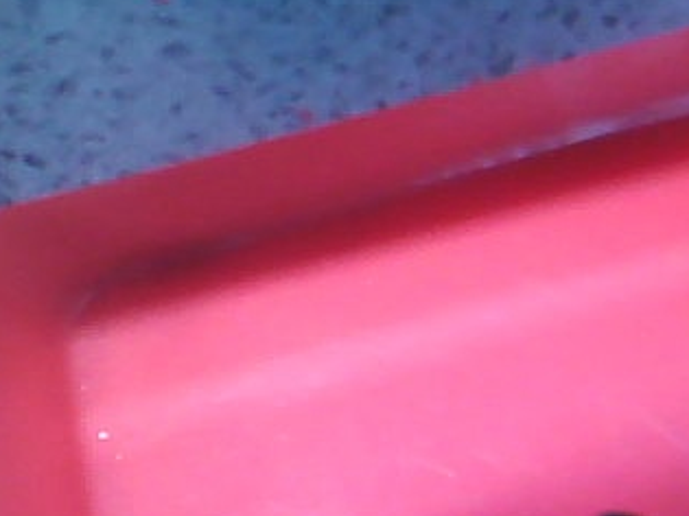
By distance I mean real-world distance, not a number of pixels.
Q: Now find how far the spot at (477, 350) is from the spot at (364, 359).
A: around 2 centimetres
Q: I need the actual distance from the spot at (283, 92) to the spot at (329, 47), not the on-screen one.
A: around 1 centimetre
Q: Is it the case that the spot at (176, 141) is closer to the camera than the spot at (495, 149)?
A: yes
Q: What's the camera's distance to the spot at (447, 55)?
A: around 14 centimetres
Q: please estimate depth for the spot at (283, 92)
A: around 14 centimetres
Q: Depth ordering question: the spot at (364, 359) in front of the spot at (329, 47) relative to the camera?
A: no
